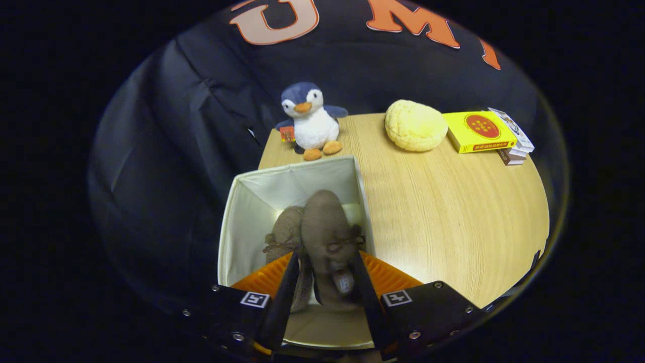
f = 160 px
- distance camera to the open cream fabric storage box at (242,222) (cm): 22.5
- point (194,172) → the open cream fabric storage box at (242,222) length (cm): 58.7
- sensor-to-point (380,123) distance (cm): 48.1
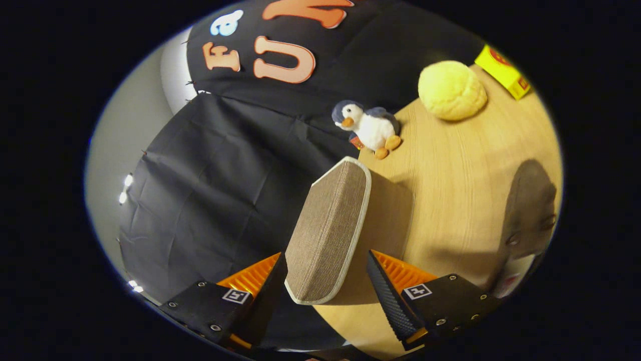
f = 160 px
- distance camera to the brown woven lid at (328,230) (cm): 21.5
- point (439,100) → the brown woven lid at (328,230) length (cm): 33.7
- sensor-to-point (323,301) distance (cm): 17.6
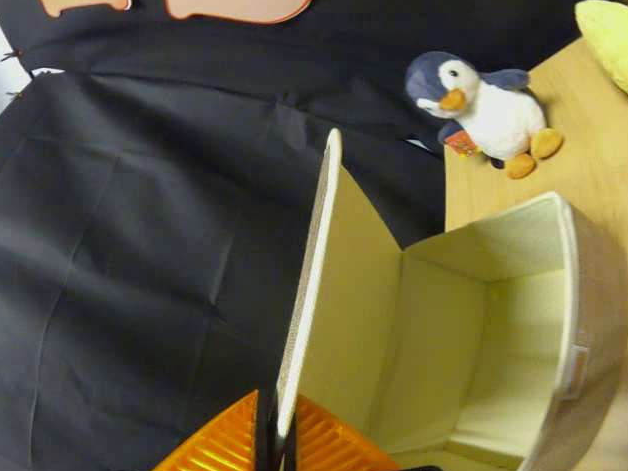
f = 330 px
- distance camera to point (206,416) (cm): 57.3
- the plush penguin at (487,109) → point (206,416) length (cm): 81.0
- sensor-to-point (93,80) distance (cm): 77.4
